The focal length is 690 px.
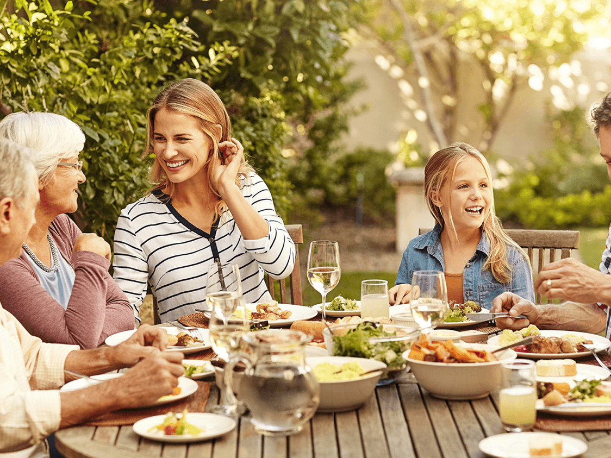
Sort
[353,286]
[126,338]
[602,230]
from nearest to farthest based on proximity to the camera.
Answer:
[126,338] < [353,286] < [602,230]

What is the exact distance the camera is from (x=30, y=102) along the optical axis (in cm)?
356

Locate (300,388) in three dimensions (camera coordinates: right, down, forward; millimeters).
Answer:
(-9, 334, 1458)

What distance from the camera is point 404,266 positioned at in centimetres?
328

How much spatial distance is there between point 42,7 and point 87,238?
1.51 meters

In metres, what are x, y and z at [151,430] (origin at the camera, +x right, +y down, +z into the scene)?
(-0.35, 0.46, 1.61)

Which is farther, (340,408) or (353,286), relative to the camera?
(353,286)

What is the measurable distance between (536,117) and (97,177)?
9.54 meters

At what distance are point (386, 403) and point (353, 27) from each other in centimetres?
429

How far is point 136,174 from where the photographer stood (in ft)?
12.8

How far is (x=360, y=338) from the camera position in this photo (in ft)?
6.06

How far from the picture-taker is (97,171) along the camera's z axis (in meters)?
3.77

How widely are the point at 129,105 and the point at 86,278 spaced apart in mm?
1862

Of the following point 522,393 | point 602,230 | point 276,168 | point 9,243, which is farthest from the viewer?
point 602,230

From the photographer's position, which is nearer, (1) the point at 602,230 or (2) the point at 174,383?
(2) the point at 174,383

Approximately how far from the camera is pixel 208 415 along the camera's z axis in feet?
5.51

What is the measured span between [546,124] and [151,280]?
1003cm

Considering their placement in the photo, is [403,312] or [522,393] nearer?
[522,393]

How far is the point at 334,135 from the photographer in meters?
9.40

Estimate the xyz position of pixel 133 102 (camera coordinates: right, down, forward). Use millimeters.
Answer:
(-1020, -753, 4183)

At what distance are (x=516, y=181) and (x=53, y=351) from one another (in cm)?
993

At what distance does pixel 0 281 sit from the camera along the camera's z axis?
233cm

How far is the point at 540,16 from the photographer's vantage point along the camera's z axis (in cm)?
1015
